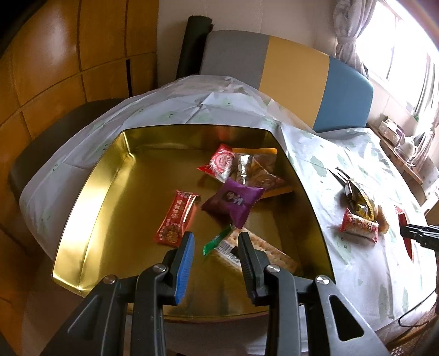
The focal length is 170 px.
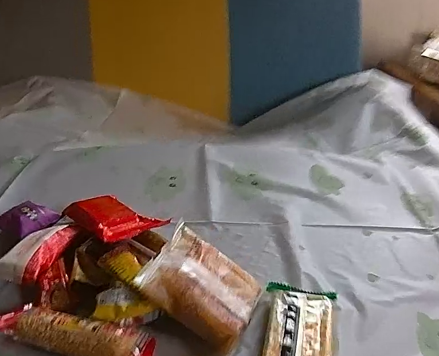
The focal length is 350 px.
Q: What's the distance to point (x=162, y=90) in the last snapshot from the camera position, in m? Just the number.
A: 0.96
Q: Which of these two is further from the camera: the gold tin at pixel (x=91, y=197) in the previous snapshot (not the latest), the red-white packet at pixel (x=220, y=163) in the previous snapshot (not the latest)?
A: red-white packet
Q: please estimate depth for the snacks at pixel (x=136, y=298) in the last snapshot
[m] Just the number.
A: 0.22
